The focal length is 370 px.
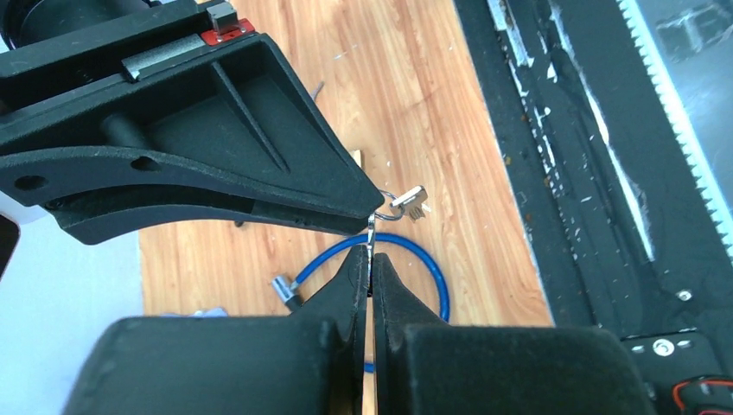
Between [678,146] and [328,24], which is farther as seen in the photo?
[328,24]

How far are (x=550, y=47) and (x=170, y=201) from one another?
1.394 feet

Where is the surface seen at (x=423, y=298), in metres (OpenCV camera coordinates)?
(0.062, 0.106, 0.453)

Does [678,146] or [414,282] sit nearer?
[678,146]

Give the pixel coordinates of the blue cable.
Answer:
(439,281)

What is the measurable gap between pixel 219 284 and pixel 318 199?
55.7 centimetres

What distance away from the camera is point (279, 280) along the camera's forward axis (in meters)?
0.54

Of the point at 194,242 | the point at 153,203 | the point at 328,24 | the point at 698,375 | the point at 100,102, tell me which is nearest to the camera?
the point at 100,102

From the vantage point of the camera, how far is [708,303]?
1.062 feet

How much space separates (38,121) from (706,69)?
1.584 ft

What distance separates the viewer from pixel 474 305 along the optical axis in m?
0.42

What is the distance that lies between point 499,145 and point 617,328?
22.3 cm

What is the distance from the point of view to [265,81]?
0.15m

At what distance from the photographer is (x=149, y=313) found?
70.7 centimetres

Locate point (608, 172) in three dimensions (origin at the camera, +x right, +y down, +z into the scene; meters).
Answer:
(0.237, -0.039, 0.374)

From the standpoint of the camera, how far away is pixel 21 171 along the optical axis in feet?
0.36

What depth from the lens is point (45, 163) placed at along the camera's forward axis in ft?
0.36

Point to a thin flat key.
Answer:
(371, 232)

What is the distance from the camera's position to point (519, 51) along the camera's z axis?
0.43 meters
